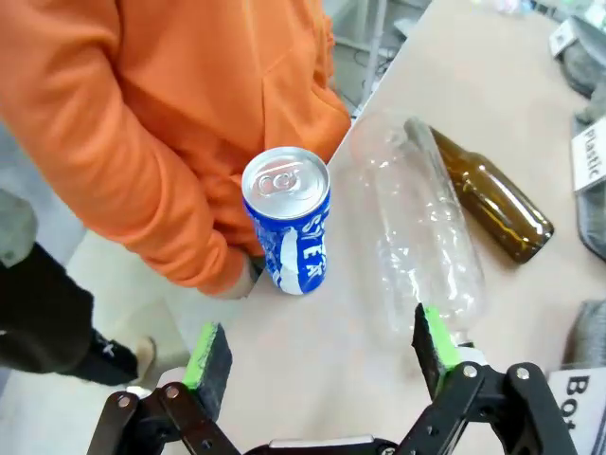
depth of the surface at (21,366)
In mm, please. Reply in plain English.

The surface at (21,366) has a depth from the camera of 415 mm.

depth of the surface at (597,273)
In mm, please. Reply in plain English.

The surface at (597,273) has a depth from the camera of 295 mm.

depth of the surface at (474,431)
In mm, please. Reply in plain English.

The surface at (474,431) has a depth from the camera of 233 mm.

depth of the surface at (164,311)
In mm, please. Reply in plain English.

The surface at (164,311) has a depth from the camera of 1180 mm.

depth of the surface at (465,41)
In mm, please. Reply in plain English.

The surface at (465,41) has a depth from the camera of 513 mm.

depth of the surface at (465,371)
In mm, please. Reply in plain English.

The surface at (465,371) has a depth from the camera of 89 mm.

